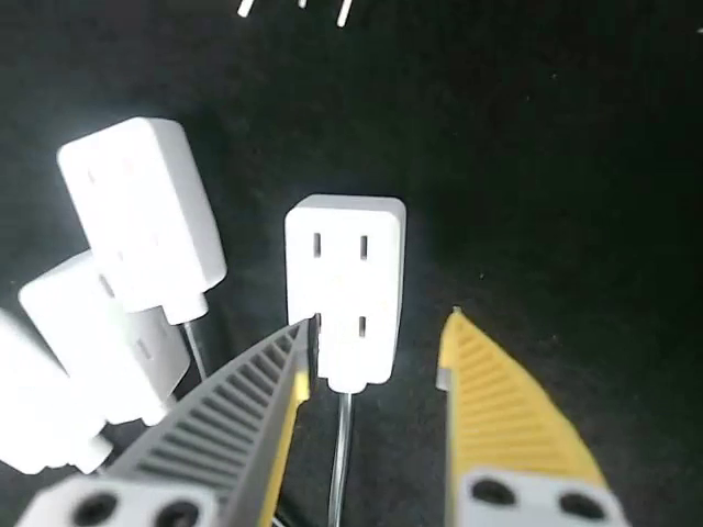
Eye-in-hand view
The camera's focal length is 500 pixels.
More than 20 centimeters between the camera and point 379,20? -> nope
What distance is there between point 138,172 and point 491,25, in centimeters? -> around 10 centimeters
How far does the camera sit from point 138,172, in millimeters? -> around 134 millimeters
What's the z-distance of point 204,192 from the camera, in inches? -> around 6 inches
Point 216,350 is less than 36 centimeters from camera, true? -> yep
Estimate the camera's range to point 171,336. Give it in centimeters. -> around 16 centimeters
